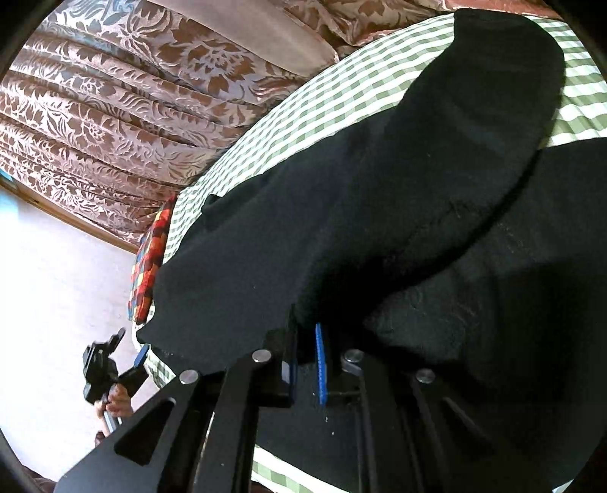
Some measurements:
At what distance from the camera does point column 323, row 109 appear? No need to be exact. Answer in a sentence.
Seen from the camera, point column 323, row 109 lies at a depth of 0.26 meters.
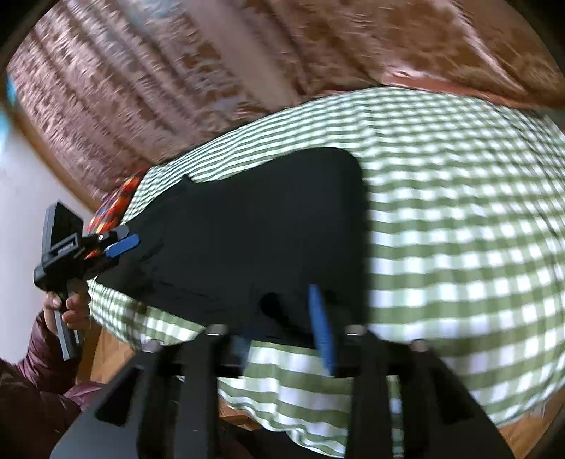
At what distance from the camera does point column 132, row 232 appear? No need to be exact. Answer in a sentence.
Seen from the camera, point column 132, row 232 lies at a depth of 0.42 meters.
